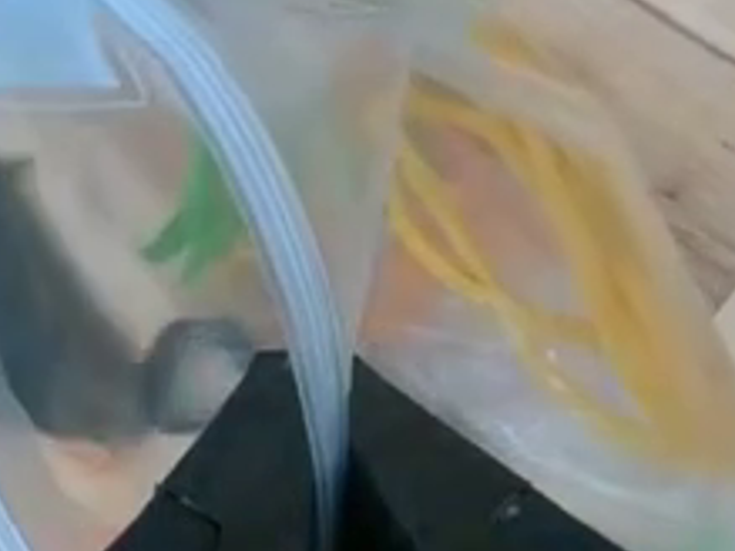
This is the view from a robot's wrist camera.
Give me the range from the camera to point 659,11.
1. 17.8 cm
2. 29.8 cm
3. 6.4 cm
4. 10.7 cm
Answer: 2. 29.8 cm
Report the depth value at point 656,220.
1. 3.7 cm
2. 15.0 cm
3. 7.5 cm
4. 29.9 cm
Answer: 4. 29.9 cm
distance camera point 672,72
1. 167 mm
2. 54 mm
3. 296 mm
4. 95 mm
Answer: 3. 296 mm
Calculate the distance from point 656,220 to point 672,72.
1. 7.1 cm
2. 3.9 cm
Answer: 2. 3.9 cm
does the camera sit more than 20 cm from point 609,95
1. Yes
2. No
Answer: 1. Yes
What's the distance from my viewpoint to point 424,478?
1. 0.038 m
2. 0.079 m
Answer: 2. 0.079 m
